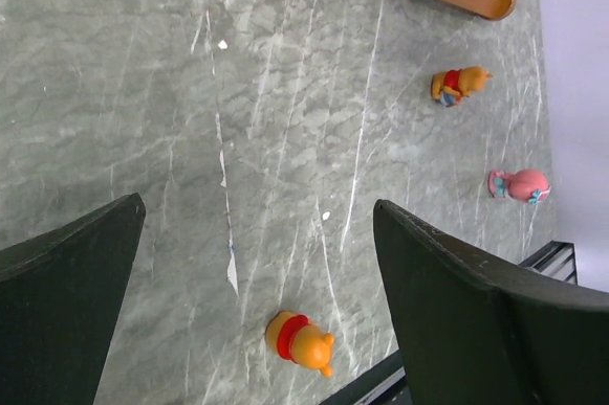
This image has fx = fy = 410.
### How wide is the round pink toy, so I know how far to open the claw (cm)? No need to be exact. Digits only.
3

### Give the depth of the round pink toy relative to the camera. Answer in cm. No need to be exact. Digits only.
44

